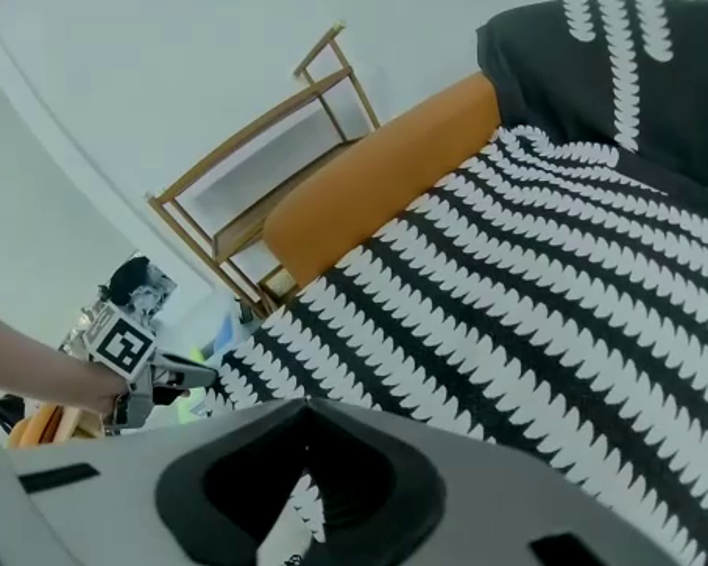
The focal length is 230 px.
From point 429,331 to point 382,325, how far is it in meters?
0.06

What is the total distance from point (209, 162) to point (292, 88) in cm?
57.2

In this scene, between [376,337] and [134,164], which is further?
[134,164]

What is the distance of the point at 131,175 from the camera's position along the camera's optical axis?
23.96 inches

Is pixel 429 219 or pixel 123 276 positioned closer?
pixel 429 219

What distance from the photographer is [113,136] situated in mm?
515

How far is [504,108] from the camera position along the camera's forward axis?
0.39 metres

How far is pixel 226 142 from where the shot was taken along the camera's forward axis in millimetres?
500

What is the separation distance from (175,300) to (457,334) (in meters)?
1.10

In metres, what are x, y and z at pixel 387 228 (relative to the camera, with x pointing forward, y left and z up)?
(0.375, -0.054, 0.087)

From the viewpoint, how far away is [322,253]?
36.4cm

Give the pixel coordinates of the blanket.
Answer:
[565,317]

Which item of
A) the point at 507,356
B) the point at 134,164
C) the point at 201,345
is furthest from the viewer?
the point at 201,345

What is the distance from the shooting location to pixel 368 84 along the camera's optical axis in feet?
2.40

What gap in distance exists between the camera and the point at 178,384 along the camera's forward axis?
269 millimetres

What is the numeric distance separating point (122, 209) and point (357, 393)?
3.466 ft

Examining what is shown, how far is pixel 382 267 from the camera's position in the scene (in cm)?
33.6

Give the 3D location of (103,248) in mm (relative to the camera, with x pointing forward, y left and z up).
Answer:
(698, 1100, 165)
